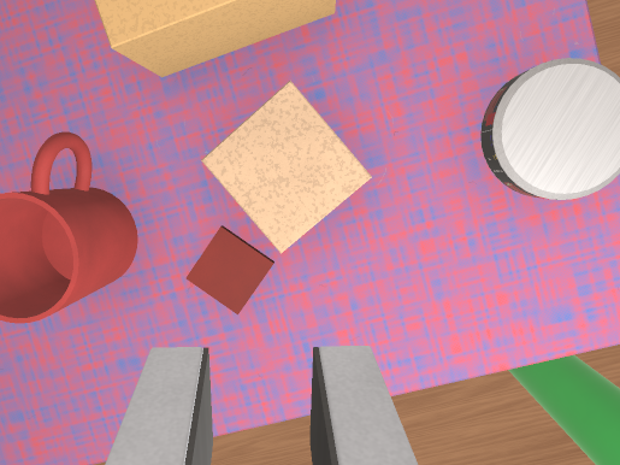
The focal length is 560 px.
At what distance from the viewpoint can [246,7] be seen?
0.303m

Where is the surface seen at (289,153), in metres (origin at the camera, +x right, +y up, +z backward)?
(-0.013, 0.050, -0.353)

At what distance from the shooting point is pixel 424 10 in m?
0.376

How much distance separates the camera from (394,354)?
1.320 ft

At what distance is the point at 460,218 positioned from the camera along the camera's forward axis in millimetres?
391

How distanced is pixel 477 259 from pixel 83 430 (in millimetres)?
316

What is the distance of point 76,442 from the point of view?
0.416 m

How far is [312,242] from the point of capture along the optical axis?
1.296 feet

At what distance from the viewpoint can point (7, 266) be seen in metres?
0.346

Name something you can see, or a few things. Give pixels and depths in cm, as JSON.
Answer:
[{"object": "mug", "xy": [35, 249], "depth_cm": 38.4}, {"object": "tile", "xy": [230, 270], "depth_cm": 39.1}, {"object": "box", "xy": [285, 168], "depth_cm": 35.4}, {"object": "can", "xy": [560, 129], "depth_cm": 34.9}]

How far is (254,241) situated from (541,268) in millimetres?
197

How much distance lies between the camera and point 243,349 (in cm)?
40.5

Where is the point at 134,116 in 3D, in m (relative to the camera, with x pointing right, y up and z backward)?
(-0.124, 0.082, -0.388)
